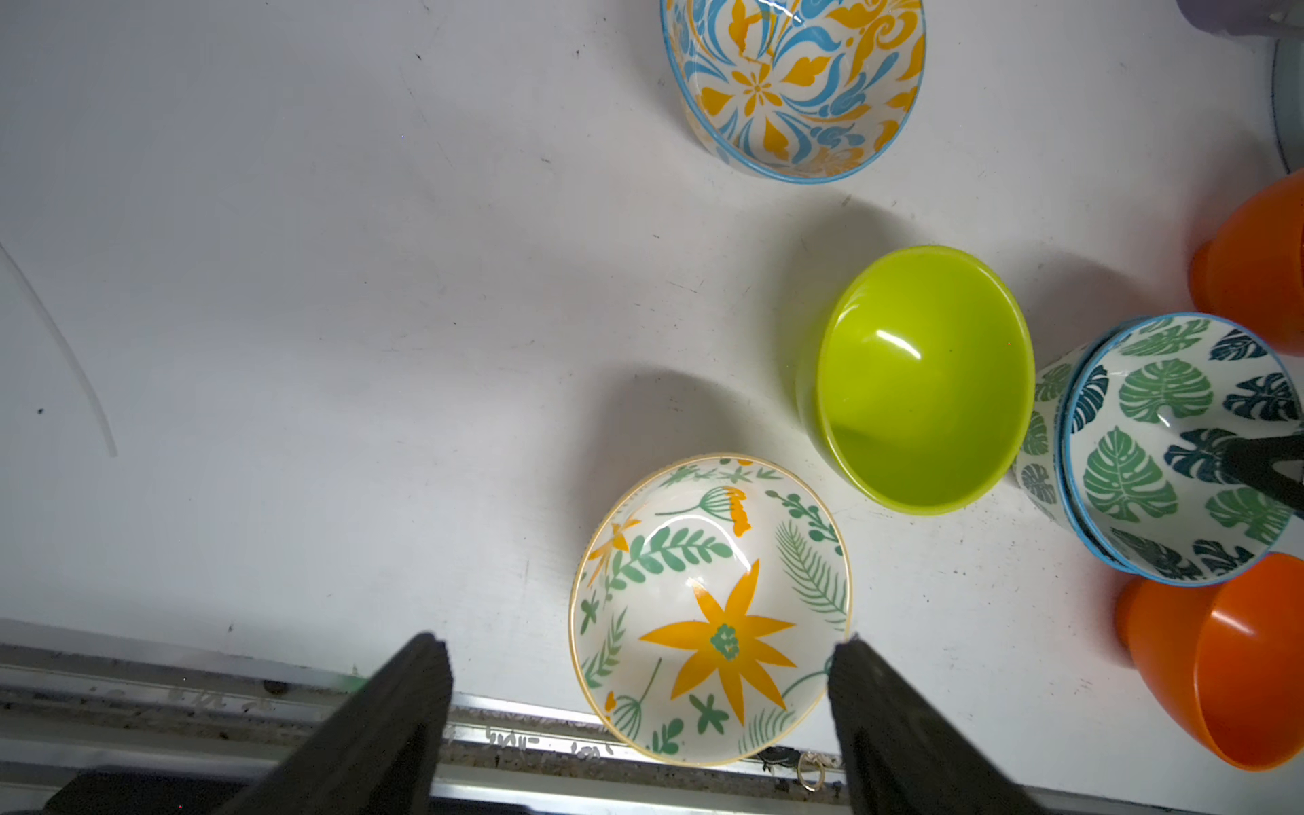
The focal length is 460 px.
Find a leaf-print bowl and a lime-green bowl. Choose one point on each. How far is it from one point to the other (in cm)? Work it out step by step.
Leaf-print bowl: pixel (713, 581), depth ≈ 23.1 cm
Lime-green bowl: pixel (926, 371), depth ≈ 23.9 cm
Difference in the image plane ≈ 15.0 cm
Depth difference = 23.9 − 23.1 = 0.8 cm
Distance = √(difference in the image plane² + depth difference²) = √(15.0² + 0.8²) = 15.0 cm
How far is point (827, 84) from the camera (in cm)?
23.5
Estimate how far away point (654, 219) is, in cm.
23.1
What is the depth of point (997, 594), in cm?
27.7
